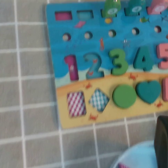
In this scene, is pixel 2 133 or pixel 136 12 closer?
pixel 2 133

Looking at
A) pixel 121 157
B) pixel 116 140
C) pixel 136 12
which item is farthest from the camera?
pixel 136 12

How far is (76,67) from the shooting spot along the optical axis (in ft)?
1.017

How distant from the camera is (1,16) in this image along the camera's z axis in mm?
315

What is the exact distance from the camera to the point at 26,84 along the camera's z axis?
29.8 centimetres

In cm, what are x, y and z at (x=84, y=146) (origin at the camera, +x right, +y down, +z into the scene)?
(0.0, 8.6, 29.1)

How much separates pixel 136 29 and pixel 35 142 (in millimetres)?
227

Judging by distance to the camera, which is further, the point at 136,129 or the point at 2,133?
the point at 136,129

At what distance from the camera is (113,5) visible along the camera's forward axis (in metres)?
0.305

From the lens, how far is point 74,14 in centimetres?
32.6

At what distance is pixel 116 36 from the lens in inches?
12.92

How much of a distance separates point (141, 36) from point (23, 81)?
191 millimetres

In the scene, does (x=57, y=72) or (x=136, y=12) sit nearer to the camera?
(x=57, y=72)

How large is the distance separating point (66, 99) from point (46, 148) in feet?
0.225

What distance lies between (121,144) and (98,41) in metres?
0.156

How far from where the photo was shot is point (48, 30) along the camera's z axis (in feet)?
1.032

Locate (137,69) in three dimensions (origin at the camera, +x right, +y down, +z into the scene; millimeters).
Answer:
(81, -23, 320)

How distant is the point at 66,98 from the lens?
0.297 metres

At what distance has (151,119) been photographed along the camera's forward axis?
1.025 feet

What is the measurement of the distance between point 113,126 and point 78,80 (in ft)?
0.271

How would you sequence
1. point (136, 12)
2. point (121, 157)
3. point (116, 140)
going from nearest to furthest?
point (121, 157) < point (116, 140) < point (136, 12)

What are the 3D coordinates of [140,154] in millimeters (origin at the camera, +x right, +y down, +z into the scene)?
(80, 99, 296)
